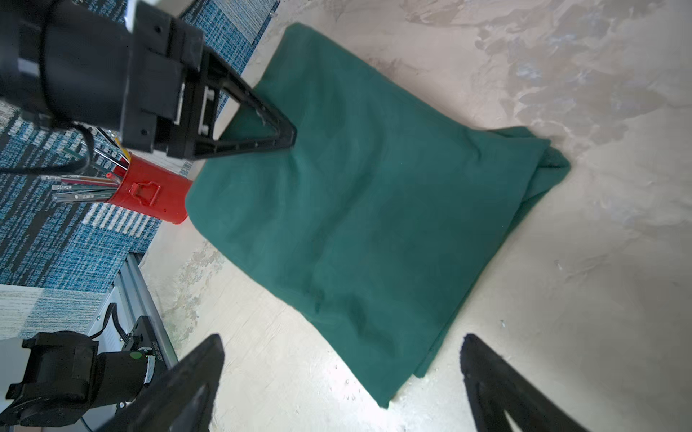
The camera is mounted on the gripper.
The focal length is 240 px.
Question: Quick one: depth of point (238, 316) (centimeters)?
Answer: 31.7

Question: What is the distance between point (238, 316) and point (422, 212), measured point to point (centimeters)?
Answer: 26.3

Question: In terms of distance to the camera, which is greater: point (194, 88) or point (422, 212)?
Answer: point (422, 212)

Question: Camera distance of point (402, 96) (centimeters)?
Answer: 21.6

